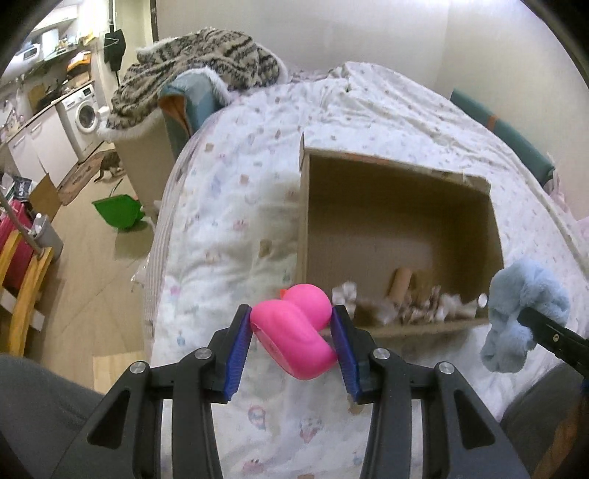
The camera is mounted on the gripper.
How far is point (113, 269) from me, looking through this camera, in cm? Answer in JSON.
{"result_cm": 84.2}
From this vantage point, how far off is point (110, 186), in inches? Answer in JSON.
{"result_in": 48.0}
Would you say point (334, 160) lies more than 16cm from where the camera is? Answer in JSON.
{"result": true}
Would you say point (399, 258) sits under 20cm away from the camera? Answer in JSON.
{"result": false}
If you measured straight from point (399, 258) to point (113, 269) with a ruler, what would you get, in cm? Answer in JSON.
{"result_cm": 115.1}
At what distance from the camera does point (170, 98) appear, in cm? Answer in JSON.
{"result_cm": 34.1}
